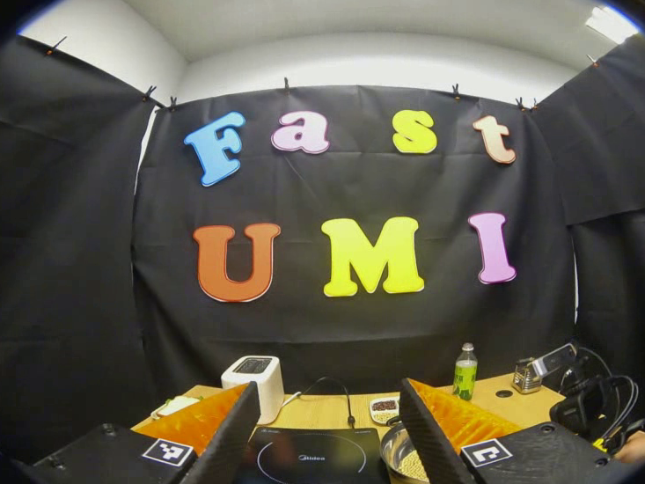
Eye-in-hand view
What distance is the surface at <331, 112> from the camera at? approx. 103.3 centimeters
Measure how far the surface at <370, 309> and the surface at <139, 151> are from each other. approx. 111.7 centimeters
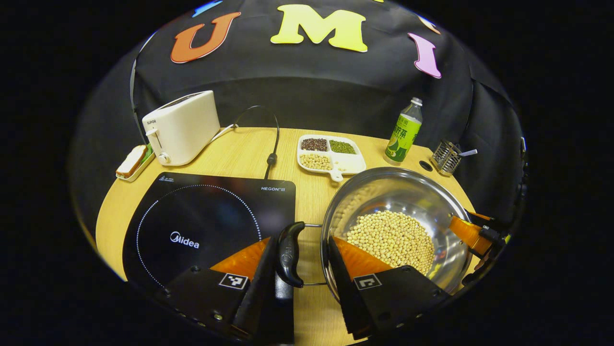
What distance is the surface at <216, 249> from the camera at? approx. 12.6 centimeters
Measure how far the surface at <184, 128> and the surface at <324, 95> are from each other. approx. 44.4 centimeters
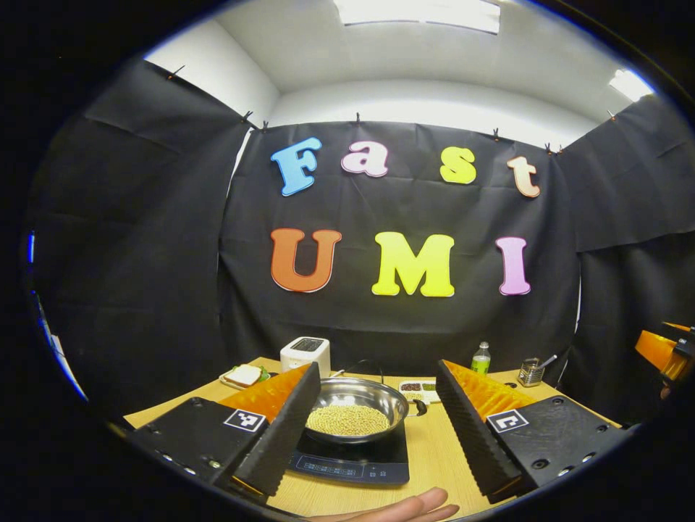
What distance is the surface at <562, 341> from the camera at? approx. 61.4 centimeters
Measure how far the surface at <428, 117> and the surface at <512, 161> are from each other. approx. 59.5 centimeters
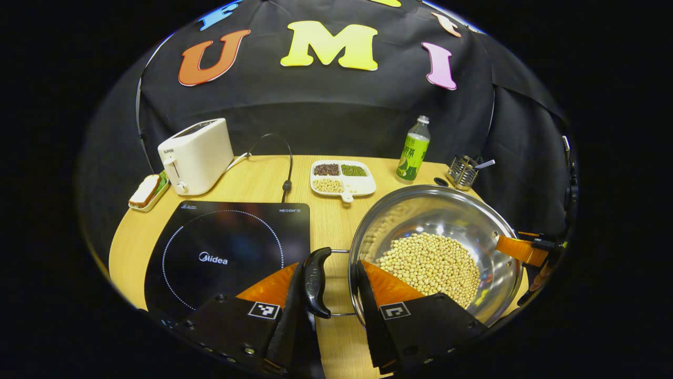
What distance is the surface at <253, 255> from the camera at? approx. 17.6 centimeters
Measure how far the surface at <399, 152> and the surface at <443, 119> are from each other. approx. 25.7 centimeters
